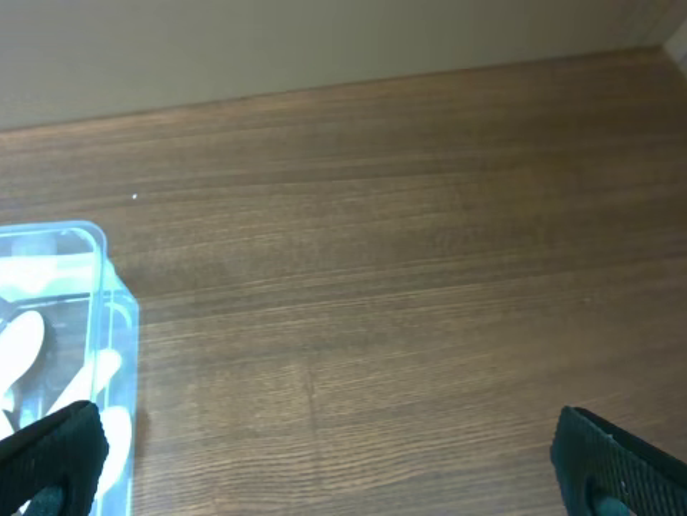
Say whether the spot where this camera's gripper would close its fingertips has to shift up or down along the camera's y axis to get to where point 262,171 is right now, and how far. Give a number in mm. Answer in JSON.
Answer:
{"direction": "up", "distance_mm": 118}

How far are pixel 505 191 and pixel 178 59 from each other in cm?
33.4

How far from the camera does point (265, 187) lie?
17.20 inches

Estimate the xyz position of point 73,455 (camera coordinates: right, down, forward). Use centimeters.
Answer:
(-4.9, 3.6, 8.2)

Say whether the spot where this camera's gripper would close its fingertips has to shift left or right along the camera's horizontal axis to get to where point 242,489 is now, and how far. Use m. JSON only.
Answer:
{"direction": "left", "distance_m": 0.067}

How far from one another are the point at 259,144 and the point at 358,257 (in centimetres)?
15.7

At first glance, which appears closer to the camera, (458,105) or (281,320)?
(281,320)

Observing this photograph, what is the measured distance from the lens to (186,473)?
32.2 cm

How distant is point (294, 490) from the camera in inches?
12.68

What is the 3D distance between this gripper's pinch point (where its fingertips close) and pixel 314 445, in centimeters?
26.3

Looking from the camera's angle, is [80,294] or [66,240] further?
[80,294]

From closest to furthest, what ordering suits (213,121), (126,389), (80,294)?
(126,389) → (80,294) → (213,121)

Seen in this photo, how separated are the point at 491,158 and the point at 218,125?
27.8cm

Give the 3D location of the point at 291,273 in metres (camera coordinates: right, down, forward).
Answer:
(-0.045, 0.013, 0.398)

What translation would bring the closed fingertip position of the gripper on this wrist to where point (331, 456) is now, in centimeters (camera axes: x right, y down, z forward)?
(-0.5, 10.8, 23.9)

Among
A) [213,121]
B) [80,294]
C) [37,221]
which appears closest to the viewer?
[80,294]

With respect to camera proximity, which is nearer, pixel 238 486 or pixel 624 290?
pixel 238 486

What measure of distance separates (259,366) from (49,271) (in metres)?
0.172

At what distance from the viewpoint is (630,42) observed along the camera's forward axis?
54.3 cm

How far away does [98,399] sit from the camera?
26.7cm

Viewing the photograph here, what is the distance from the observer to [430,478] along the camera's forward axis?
332mm

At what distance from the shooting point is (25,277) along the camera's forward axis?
336 mm

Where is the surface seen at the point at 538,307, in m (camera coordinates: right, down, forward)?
(0.165, 0.042, 0.397)

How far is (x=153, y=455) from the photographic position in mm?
326

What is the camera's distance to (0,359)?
0.334 meters

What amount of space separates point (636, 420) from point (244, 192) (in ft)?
1.227

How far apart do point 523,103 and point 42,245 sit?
47.3 centimetres
